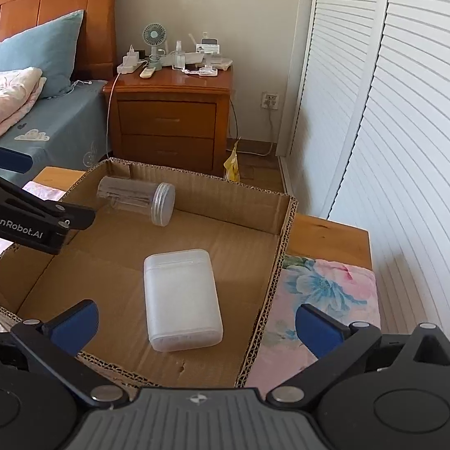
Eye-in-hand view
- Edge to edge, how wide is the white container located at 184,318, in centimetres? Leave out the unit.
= 6.2
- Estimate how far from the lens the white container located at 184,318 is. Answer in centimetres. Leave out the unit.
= 24.7
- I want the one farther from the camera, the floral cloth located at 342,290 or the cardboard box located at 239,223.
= cardboard box
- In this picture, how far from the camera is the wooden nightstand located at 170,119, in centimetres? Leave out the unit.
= 110.1
